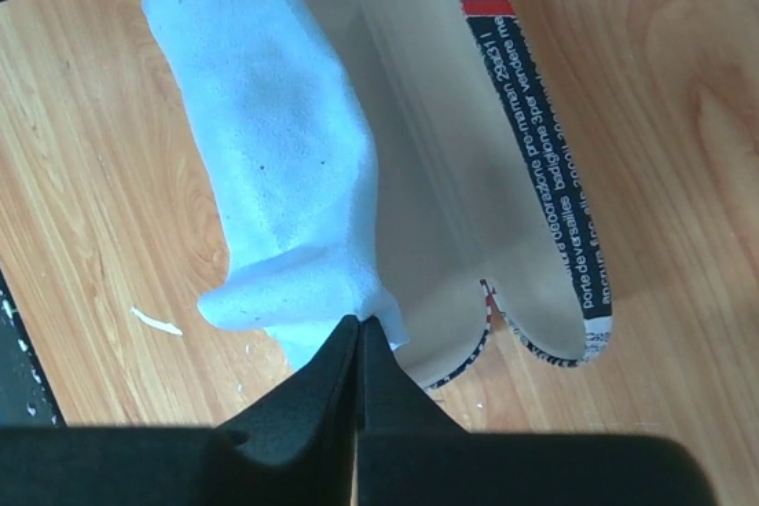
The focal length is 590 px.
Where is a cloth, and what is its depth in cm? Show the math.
Location: (270, 98)
Opposite edges: (203, 161), (370, 130)
Apparent span = √((370 − 203)² + (161 − 130)²) = 170 px
Physical span ≈ 4.8 cm
Distance from the camera = focal length × physical span / apparent span = 590 × 4.8 / 170 = 16.7 cm
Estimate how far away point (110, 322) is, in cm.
30.3
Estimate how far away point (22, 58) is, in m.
0.290
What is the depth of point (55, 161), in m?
0.295
